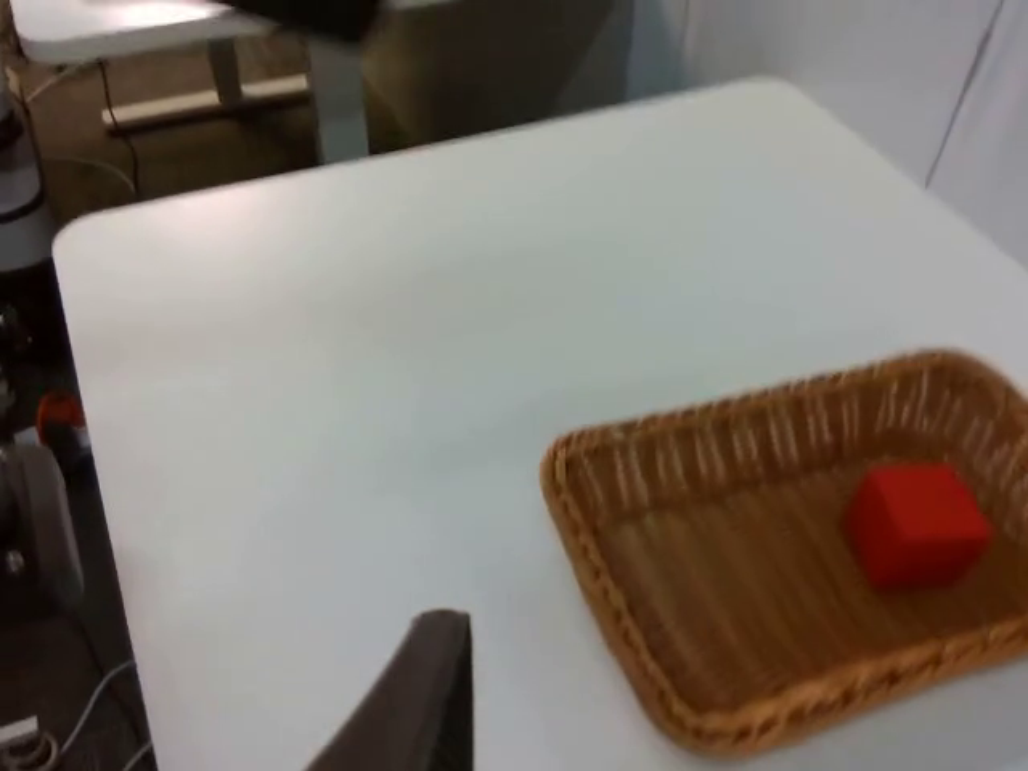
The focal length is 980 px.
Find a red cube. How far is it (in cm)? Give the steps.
Pixel: (916, 526)
Endpoints: (885, 466), (944, 583)
Size in the image = √((944 − 885)² + (583 − 466)²) = 131 px
Actual size ≈ 7.2 cm
Distance = focal length × actual size / size in the image = 980 × 7.2 / 131 = 53.9 cm
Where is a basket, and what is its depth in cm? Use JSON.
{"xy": [747, 630], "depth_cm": 52.7}
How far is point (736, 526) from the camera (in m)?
0.574
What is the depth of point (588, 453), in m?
0.546
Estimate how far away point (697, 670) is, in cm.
51.1
